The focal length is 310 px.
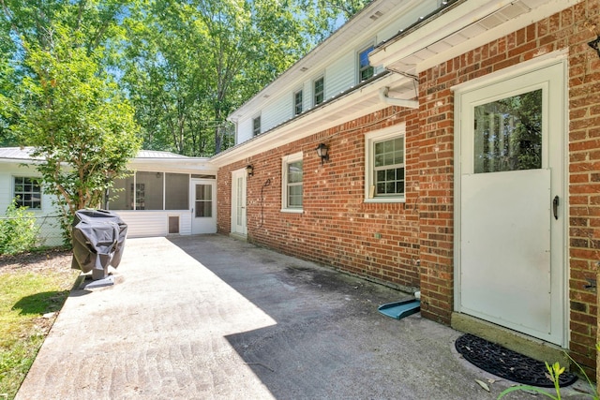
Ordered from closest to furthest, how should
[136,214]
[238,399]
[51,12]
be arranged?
[238,399] → [136,214] → [51,12]

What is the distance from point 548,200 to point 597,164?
0.39 meters

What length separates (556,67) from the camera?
2.37 metres

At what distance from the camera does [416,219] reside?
435cm

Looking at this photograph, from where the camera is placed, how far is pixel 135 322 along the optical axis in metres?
3.39

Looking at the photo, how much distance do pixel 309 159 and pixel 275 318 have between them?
410 cm

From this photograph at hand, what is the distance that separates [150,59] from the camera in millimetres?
21406

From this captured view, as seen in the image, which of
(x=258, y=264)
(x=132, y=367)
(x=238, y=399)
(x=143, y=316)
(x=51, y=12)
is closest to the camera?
(x=238, y=399)

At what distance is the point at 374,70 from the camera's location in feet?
22.7

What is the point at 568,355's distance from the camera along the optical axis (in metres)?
2.23

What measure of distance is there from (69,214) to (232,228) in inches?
195

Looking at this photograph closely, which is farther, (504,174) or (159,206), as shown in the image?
(159,206)

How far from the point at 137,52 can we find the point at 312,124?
65.9 ft

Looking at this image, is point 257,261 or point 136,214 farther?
point 136,214

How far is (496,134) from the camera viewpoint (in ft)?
9.26

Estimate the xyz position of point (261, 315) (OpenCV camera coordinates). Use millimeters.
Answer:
(-454, 1346, 3564)

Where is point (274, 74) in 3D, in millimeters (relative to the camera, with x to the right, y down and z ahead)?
(-1752, -8535, 20750)

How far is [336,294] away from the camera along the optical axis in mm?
4363

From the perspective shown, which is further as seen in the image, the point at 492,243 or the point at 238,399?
the point at 492,243

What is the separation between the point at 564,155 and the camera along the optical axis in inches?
90.5

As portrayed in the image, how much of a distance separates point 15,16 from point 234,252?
19506 millimetres

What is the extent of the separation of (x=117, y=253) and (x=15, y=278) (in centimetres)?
243

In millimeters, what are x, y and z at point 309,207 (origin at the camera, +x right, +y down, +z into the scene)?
(220, 167, 6820)
